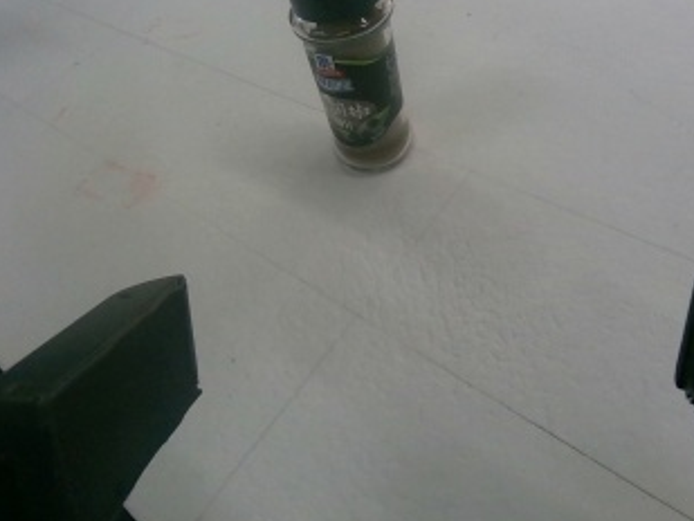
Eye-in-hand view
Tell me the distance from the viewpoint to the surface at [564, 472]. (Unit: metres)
0.158 metres
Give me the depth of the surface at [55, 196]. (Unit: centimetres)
29.3 centimetres
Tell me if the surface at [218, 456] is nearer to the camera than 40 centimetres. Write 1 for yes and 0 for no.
1
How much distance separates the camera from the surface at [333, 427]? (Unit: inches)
7.3 inches
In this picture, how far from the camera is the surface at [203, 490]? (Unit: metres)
0.184 metres
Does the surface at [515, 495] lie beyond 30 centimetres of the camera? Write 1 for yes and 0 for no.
0
